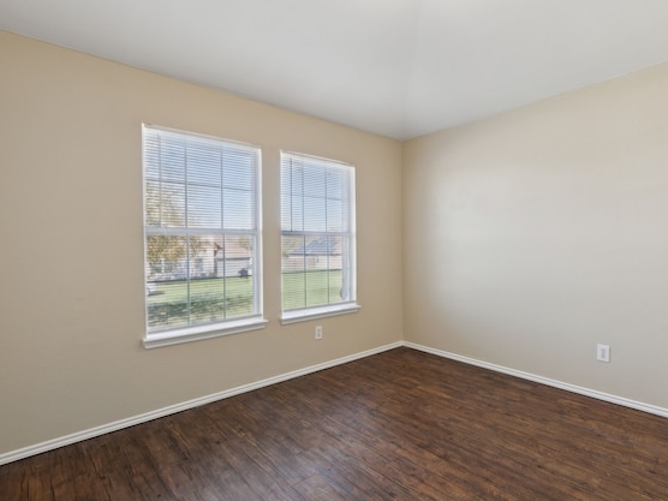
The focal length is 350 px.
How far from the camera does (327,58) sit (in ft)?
8.46

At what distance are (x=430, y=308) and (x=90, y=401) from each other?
3.13 m

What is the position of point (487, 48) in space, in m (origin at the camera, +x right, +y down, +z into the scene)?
(1.07, -1.41, 2.42)

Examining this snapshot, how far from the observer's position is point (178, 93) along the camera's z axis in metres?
2.70

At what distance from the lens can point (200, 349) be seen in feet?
9.23

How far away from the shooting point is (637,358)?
2.49 metres

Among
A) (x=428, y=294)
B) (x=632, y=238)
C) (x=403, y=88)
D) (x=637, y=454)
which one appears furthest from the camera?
(x=428, y=294)

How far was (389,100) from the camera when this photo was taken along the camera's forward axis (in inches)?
126

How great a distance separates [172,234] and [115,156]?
0.63 meters

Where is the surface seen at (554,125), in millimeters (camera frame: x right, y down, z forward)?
(1876, -1060, 2901)

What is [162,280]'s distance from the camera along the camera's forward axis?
2.70 metres

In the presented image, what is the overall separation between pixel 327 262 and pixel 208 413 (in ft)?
5.66

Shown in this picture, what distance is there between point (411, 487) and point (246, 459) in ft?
3.11

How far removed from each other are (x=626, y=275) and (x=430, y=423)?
1.84m

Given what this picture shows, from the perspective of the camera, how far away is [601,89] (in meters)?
2.62

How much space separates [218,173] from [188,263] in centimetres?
76

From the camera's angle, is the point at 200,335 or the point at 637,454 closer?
the point at 637,454

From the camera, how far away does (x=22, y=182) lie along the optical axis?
7.16 ft

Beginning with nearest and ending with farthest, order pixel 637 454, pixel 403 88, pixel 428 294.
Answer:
pixel 637 454
pixel 403 88
pixel 428 294

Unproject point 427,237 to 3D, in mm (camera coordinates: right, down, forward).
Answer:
(1071, -150, 3982)

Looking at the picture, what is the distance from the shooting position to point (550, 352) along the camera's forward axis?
2.96 metres

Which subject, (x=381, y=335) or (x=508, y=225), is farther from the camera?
(x=381, y=335)

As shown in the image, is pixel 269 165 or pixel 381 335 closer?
pixel 269 165
